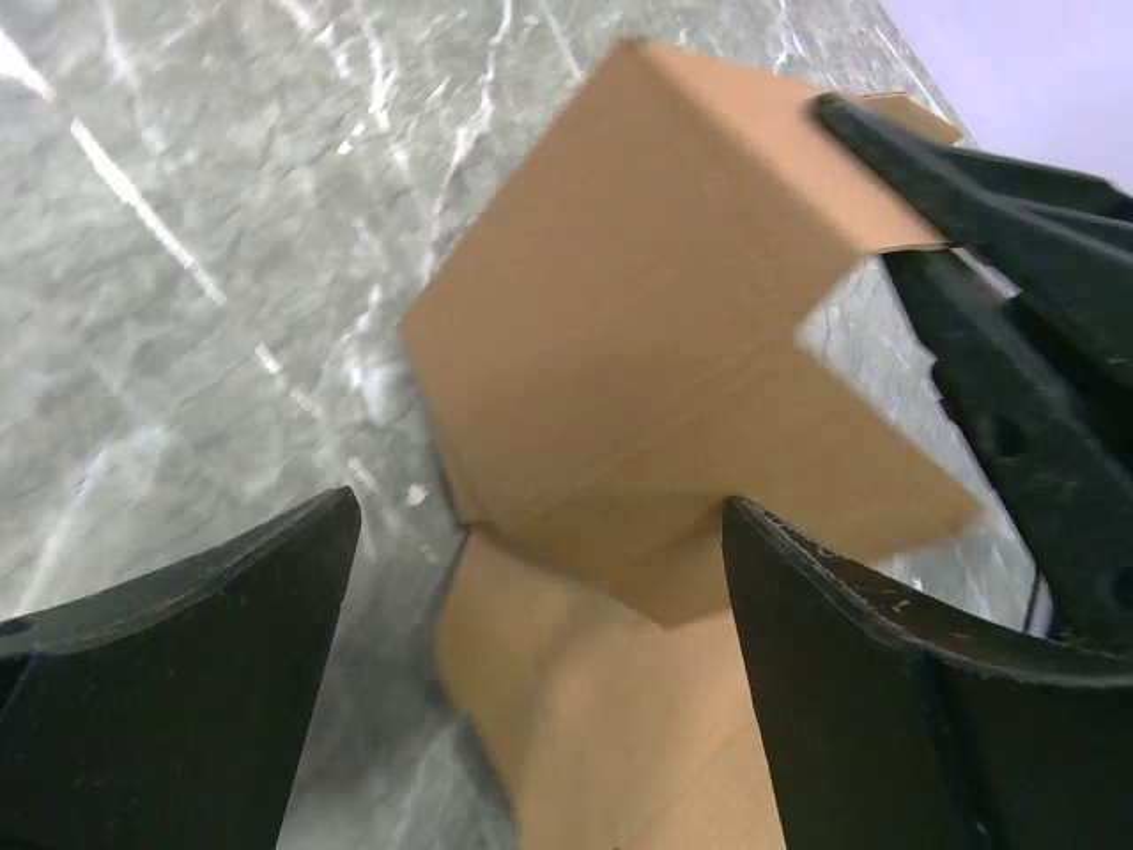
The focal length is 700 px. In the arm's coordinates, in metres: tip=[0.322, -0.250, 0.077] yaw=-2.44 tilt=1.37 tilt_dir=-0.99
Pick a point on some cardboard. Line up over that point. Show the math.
Cardboard: at (615, 376)
Spot straight below the gripper: (429, 573)
Error right in the picture: about 0.005 m
Error up in the picture: about 0.023 m
Picture right, in the arm's axes = (cos(yaw), sin(yaw)) = (cos(-2.44), sin(-2.44)) = (-0.764, -0.645)
Picture up, in the arm's axes = (-sin(yaw), cos(yaw)) = (0.645, -0.764)
Move = error right * picture right + error up * picture up = 0.005 * (-0.764, -0.645) + 0.023 * (0.645, -0.764) = (0.011, -0.021) m
New position = tip + move = (0.322, -0.250) + (0.011, -0.021) = (0.333, -0.271) m
Length of the move = sqrt(0.011^2 + (-0.021)^2) = 0.024 m
Lined up already (within 0.02 m)? 0.024 >= 0.02, so no
